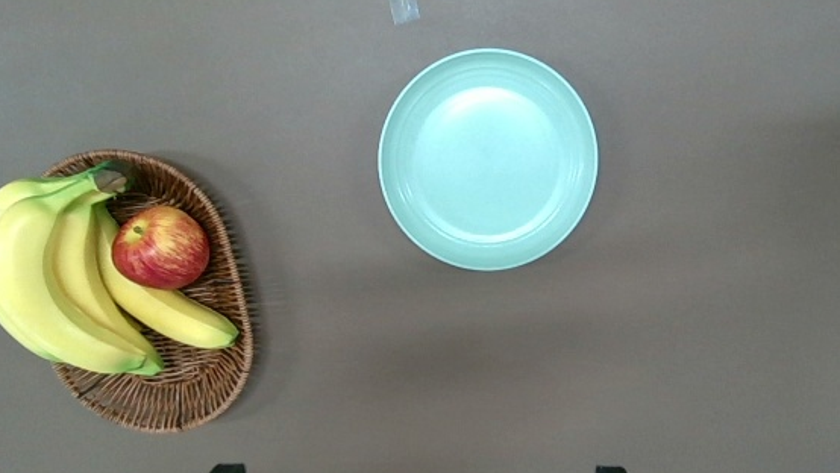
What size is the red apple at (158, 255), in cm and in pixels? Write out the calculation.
Real span ≈ 7.2 cm
Edge pixels: (144, 284), (181, 211)
Span in pixels = √((181 - 144)² + (284 - 211)²) = 82 px
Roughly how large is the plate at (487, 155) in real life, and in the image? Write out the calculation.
Real span ≈ 19.9 cm
Edge pixels: (488, 49), (488, 270)
Span in pixels = 270 - 49 = 221 px
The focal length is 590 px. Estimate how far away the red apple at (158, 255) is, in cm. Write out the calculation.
Depth = focal length · real span / span in pixels = 590 · 7.2 / 82 = 51.8 cm
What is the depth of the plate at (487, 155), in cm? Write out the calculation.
Depth = focal length · real span / span in pixels = 590 · 19.9 / 221 = 53.1 cm
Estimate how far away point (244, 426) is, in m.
0.613
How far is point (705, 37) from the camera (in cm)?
52.6
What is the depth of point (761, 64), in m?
0.530
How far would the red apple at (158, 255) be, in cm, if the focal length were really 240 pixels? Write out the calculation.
Depth = focal length · real span / span in pixels = 240 · 7.2 / 82 = 21.1 cm
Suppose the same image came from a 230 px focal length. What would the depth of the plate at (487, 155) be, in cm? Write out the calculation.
Depth = focal length · real span / span in pixels = 230 · 19.9 / 221 = 20.7 cm
